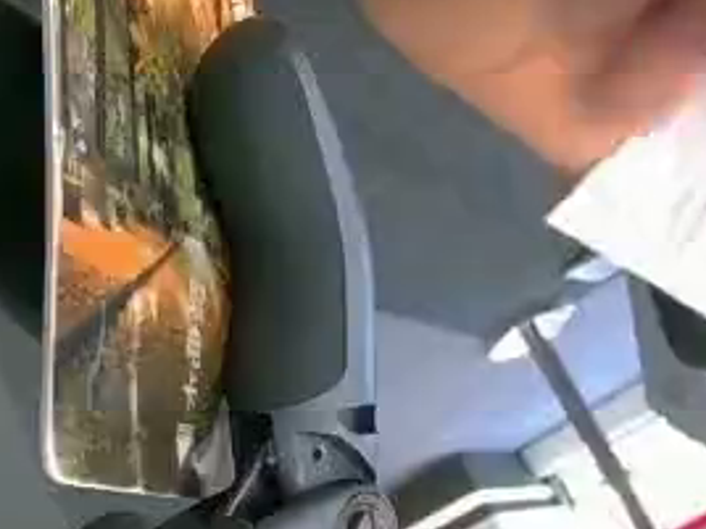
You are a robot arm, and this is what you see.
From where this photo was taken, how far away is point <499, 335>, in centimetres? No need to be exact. 395 cm
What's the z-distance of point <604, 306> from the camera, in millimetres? 3958 mm
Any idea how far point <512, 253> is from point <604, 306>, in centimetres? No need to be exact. 76 cm
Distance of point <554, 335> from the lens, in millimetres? 3993 mm
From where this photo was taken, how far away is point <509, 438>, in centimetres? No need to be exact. 513 cm
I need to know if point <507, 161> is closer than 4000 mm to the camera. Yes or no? yes
